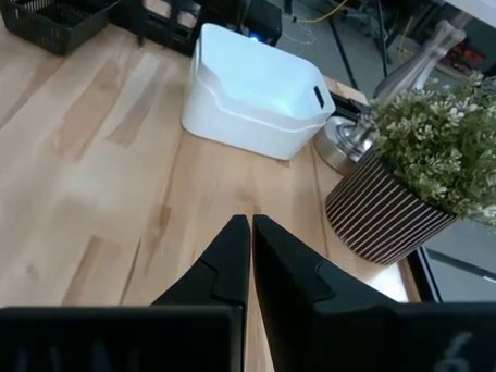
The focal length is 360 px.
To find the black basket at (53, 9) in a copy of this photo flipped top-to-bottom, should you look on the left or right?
Left
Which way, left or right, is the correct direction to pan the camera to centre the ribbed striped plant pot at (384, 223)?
Right
